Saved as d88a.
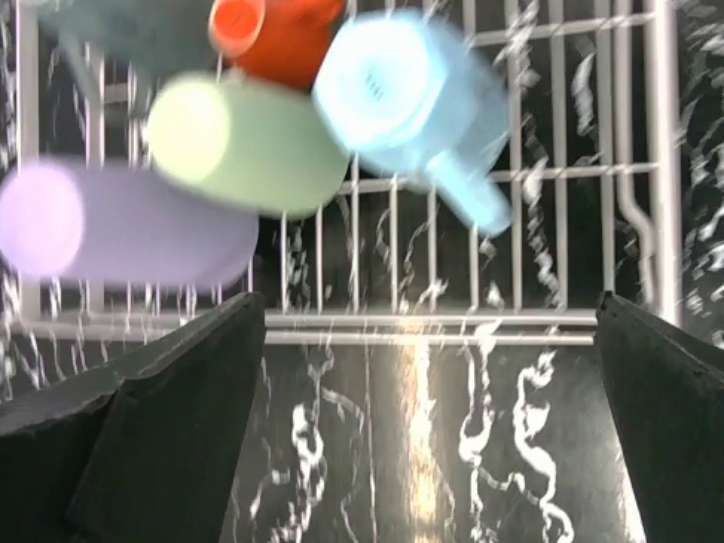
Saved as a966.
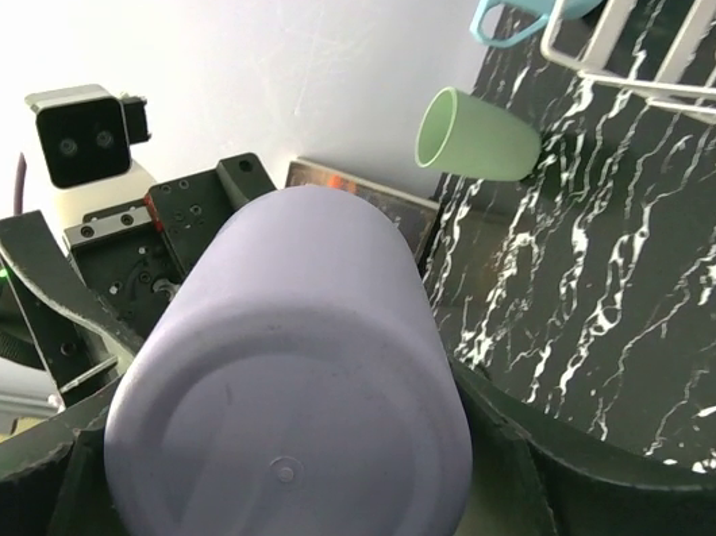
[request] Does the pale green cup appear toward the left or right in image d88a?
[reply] Left
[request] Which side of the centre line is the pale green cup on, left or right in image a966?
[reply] Right
